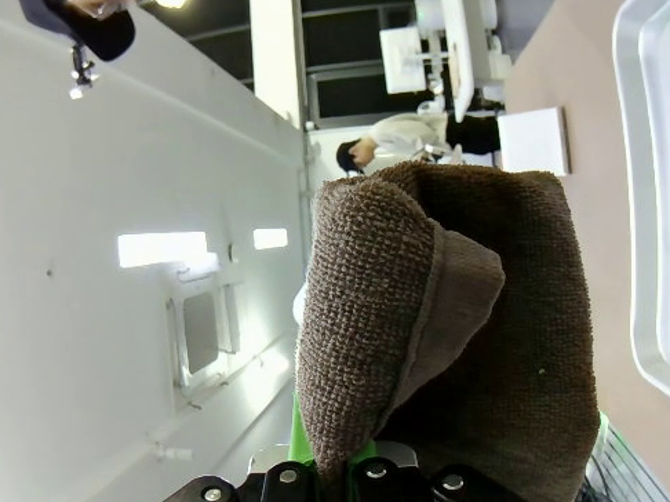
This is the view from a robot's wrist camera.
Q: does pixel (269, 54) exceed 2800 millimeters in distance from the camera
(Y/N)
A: Y.
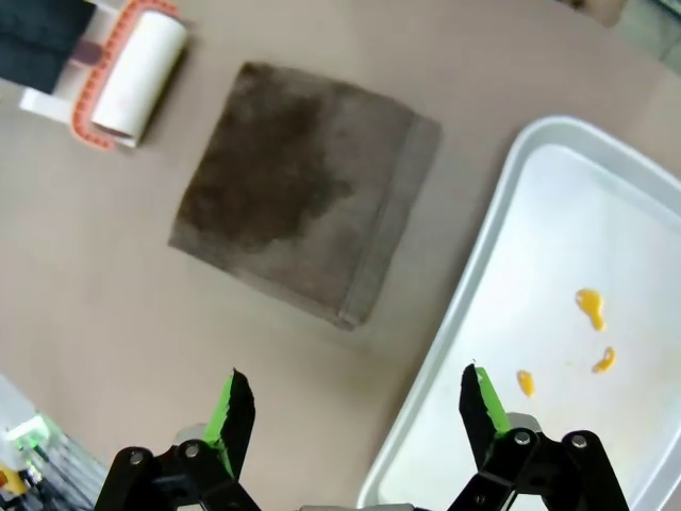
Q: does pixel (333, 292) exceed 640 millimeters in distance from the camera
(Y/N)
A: N.
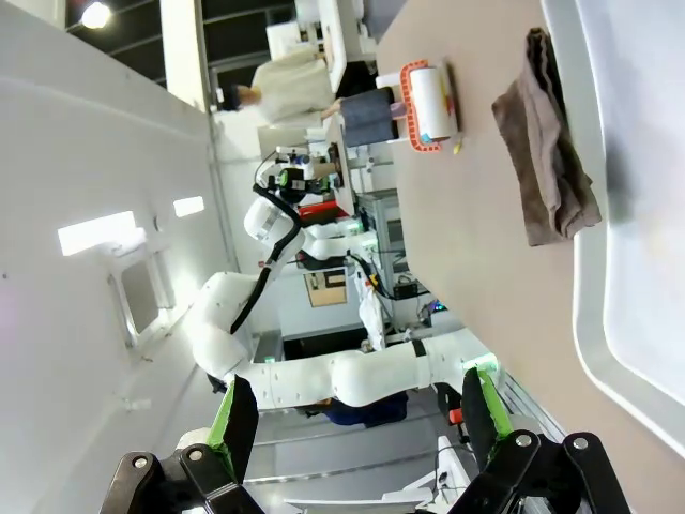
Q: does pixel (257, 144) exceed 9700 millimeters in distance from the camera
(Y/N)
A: N.
